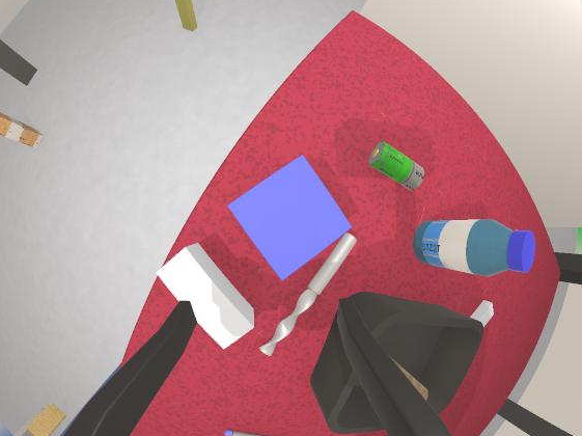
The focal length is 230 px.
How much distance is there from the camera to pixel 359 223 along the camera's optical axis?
0.205 metres

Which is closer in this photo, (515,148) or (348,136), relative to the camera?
(348,136)

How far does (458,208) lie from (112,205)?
1.150m

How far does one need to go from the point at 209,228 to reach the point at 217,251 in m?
0.020

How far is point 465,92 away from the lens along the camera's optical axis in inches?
13.77

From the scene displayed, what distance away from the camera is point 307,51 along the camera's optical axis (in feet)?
3.192

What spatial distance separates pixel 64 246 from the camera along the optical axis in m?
0.752

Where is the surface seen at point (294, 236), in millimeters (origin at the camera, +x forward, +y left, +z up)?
(138, -2, -11)

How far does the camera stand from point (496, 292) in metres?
0.244

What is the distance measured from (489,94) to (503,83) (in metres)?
0.050

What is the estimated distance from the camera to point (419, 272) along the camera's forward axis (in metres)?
0.216

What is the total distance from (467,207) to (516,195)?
0.536ft

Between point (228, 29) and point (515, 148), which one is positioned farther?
point (228, 29)

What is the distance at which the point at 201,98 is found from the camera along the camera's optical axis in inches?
34.91

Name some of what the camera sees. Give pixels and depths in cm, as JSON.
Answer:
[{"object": "cube", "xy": [289, 217], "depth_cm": 13.8}, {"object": "bin", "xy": [405, 344], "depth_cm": 20.9}, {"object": "block", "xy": [209, 295], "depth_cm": 14.6}, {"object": "battery", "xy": [396, 165], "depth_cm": 18.6}, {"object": "bottle", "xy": [474, 246], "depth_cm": 13.5}]

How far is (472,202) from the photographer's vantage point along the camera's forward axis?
0.233 meters

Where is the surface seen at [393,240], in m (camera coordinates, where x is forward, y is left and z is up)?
(0.211, -0.100, -0.022)
